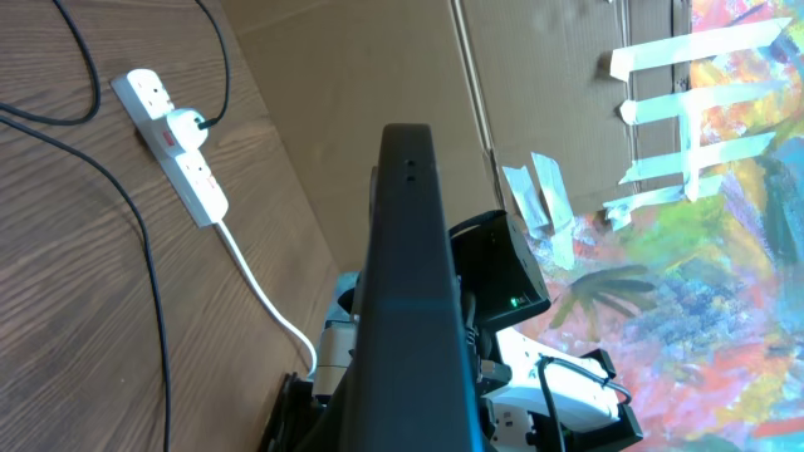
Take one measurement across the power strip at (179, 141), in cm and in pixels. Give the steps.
True size: about 6.4 cm
Endpoints: (156, 156), (200, 129)
Apparent size = sqrt((200 - 156)^2 + (156 - 129)^2) = 52 px
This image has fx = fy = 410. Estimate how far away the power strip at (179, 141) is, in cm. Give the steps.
Depth = focal length * true size / apparent size = 410 * 6.4 / 52 = 50.5 cm
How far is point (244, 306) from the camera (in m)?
0.610
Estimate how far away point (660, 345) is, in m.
1.166
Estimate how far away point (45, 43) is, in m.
0.403
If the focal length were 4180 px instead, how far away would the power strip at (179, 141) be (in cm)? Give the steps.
Depth = focal length * true size / apparent size = 4180 * 6.4 / 52 = 514.5 cm
